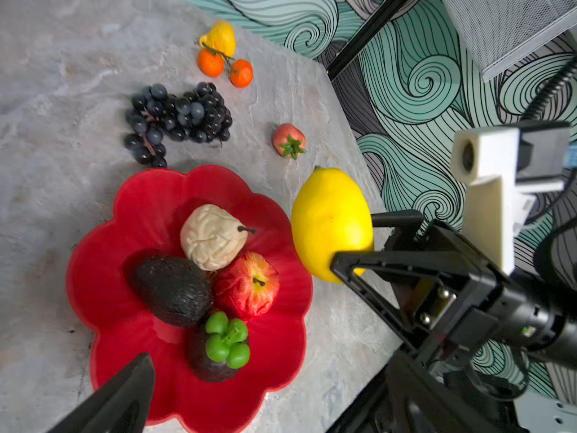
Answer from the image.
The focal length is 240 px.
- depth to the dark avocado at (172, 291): 8 in
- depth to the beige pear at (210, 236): 9 in
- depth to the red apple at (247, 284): 10 in
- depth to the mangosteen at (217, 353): 8 in
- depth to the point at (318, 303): 15 in
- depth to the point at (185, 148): 13 in
